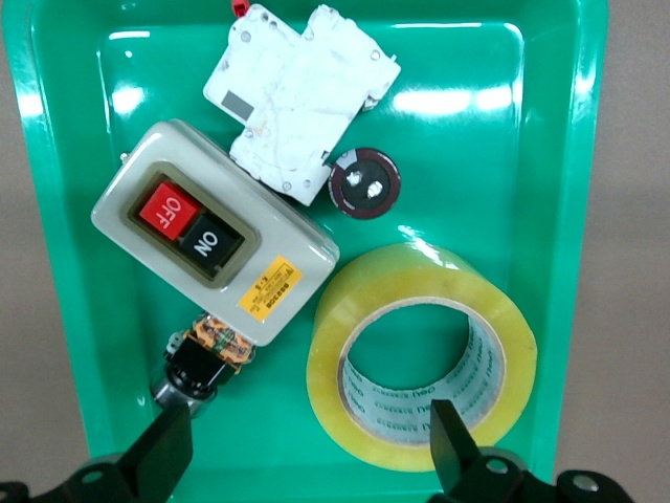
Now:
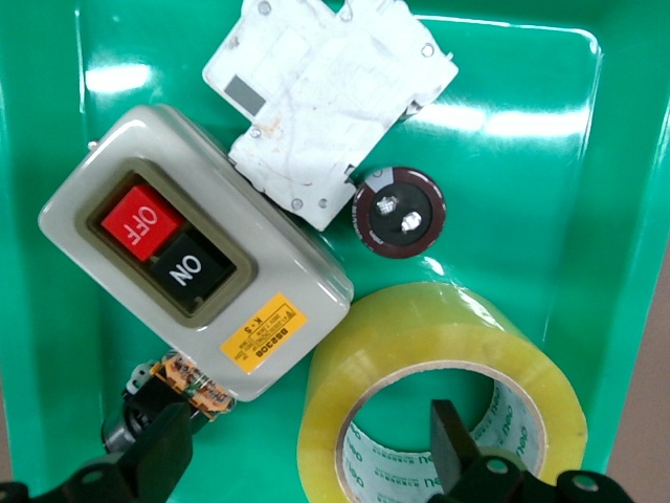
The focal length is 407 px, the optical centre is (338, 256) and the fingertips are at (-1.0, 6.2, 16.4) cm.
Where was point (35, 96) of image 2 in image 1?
[74, 124]
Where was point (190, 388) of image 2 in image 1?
[216, 345]
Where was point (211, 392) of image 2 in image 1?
[234, 346]
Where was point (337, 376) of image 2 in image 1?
[331, 319]
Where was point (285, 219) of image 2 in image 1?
[278, 199]
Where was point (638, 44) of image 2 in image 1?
[548, 30]
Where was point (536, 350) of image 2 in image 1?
[487, 283]
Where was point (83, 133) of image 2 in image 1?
[111, 149]
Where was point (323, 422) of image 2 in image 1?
[324, 357]
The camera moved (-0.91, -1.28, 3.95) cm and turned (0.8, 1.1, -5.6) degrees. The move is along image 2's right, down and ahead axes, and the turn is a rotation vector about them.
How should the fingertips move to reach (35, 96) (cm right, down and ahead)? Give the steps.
Same point in image 1: (74, 124)
Lens distortion: small
Corrected for the turn = (74, 124) rotated by (-0.8, -1.1, 5.6) degrees = (78, 103)
Parallax in x = 78 - 35 = 43 px
Pixels from centre = 78 - 338 = -260 px
Depth = (focal length · move right - pixels from centre · move ahead) / parallax = (407 · (-0.91) - (-260) · 3.95) / 43 = (-370.37 - (-1027)) / 43 = 656.63 / 43 = 15.3 cm
Right of the camera = (x - centre x) · depth / focal length = (35 - 338) · 15.3 / 407 = -11.4 cm
Down from the camera = (y - centre y) · depth / focal length = (96 - 256) · 15.3 / 407 = -6.0 cm
Offset = (right, down, depth) - fingertips = (-11.4, -6.0, 15.3) - (-1.0, 6.2, 16.4) = (-10.4, -12.2, -1.1) cm
Between the fingers? no
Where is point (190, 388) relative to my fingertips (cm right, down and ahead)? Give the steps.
Same point in image 1: (216, 345)
Lens distortion: small
Corrected for the turn = (216, 345) rotated by (-0.8, -1.1, 5.6) degrees = (199, 339)
Parallax in y = 339 - 388 = -49 px
Pixels from centre = 339 - 256 = 83 px
Depth = (focal length · move down - pixels from centre · move ahead) / parallax = (407 · (-1.28) - 83 · 3.95) / (-49) = (-520.96 - 327.85) / (-49) = -848.81 / (-49) = 17.3 cm
Right of the camera = (x - centre x) · depth / focal length = (190 - 338) · 17.3 / 407 = -6.3 cm
Down from the camera = (y - centre y) · depth / focal length = (388 - 256) · 17.3 / 407 = 5.6 cm
Offset = (right, down, depth) - fingertips = (-6.3, 5.6, 17.3) - (-1.0, 6.2, 16.4) = (-5.3, -0.6, 0.9) cm
Between the fingers? no
